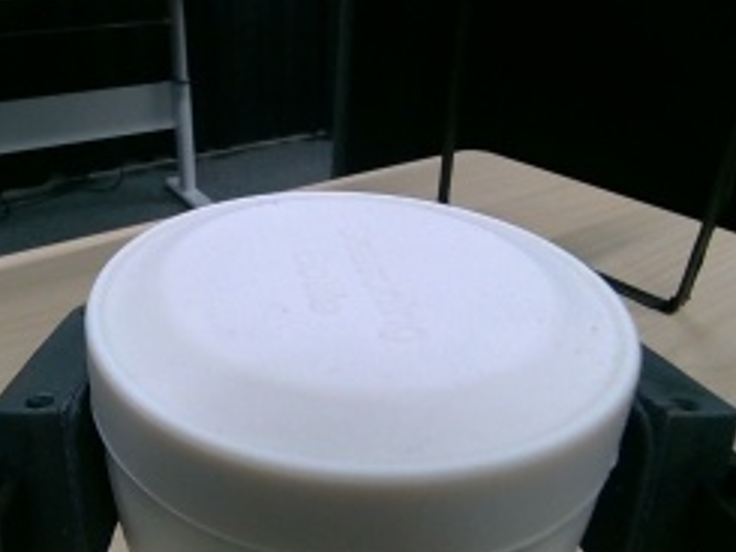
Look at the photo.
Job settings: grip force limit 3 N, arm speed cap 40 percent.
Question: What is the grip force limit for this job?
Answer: 3 N

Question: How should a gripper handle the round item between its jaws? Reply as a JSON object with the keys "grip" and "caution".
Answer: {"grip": "hold it by opposite sides with even, gentle pressure", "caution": "keep it upright and avoid squeezing hard enough to deform it"}

Question: Checking: how far is the round white lidded plastic jar located at [361, 397] from the point at [602, 508]? (Unit: inches)
Answer: roughly 1.6 inches

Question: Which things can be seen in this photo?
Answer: White round container, dark gripper jaws, light wood table, thin black metal frame, grey metal stand, dark floor and backdrop

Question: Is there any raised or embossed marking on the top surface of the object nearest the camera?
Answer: Yes, faint embossed marking.

Question: the depth at the round white lidded plastic jar located at [361, 397]? (Unit: inches)
Answer: It's about 2.5 inches away.

Question: Is the point at [587, 316] farther from the camera than the point at [407, 436], or is it the other way around?
Answer: The point at [587, 316] is the farther one.

Question: Depth to the point at [506, 544], please. (Unit: inches)
Answer: Somewhere near 2.5 inches.

